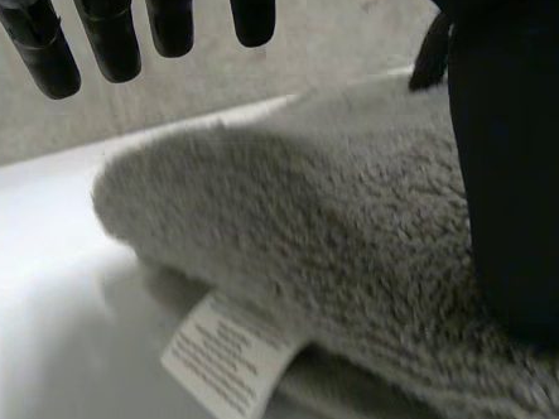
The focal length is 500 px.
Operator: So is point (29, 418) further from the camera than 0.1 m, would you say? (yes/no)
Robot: yes
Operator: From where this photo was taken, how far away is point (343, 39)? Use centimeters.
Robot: 77.5 cm
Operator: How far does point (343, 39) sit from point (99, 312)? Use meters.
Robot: 0.619 m
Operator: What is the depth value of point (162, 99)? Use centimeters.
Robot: 65.5 cm
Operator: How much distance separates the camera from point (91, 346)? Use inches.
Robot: 10.4 in
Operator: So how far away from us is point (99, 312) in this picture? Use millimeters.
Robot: 289 mm
